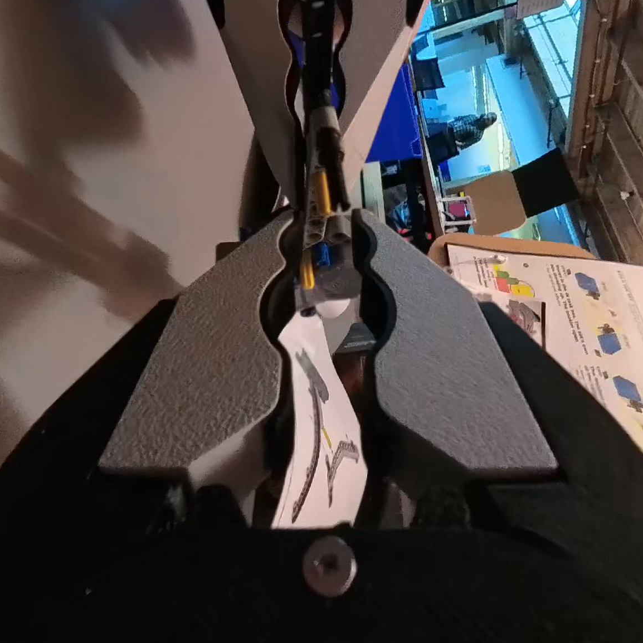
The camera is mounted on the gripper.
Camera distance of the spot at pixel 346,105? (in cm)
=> approximately 13.8 cm
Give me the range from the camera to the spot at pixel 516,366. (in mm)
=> approximately 81 mm
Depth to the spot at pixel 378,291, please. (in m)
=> approximately 0.099 m
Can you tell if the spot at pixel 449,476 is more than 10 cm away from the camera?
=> no
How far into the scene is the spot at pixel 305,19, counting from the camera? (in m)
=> approximately 0.104 m
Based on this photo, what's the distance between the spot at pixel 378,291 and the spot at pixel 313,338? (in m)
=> approximately 0.234 m
